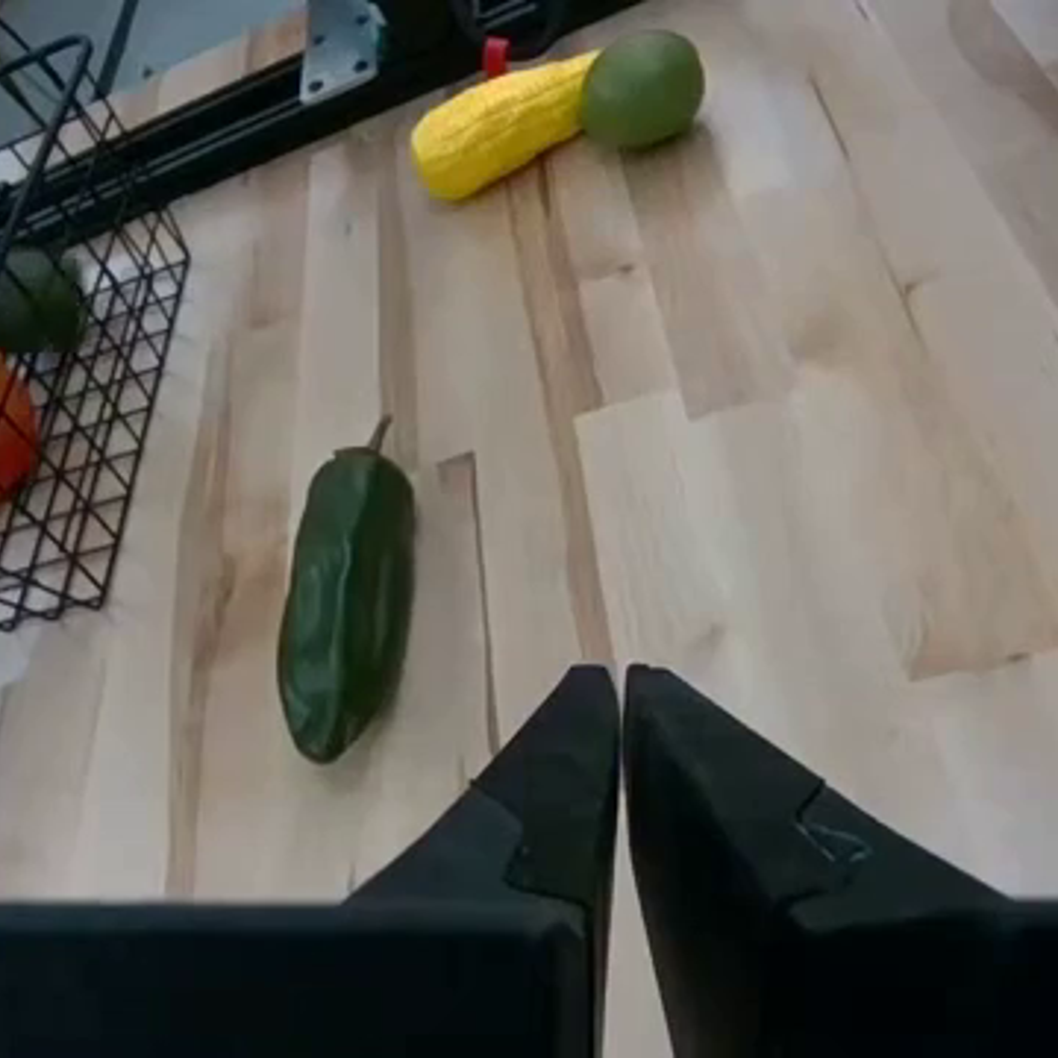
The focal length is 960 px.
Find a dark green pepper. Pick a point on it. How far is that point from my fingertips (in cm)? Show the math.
Where the fingertips would meet: pixel (620, 704), depth: about 11.0 cm
Dark green pepper: pixel (351, 583), depth: about 34.2 cm
Ahead = object depth - fingertip depth = 34.2 - 11.0 = 23.2 cm
Right of the fingertips: about -7.5 cm
Down from the fingertips: about -0.3 cm
Straight-line distance = sqrt(ahead^2 + right^2 + down^2) = sqrt(23.2^2 + (-7.5)^2 + (-0.3)^2) = 24.4 cm
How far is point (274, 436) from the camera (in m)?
0.45
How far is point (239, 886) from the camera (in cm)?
32.8
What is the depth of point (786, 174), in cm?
41.5
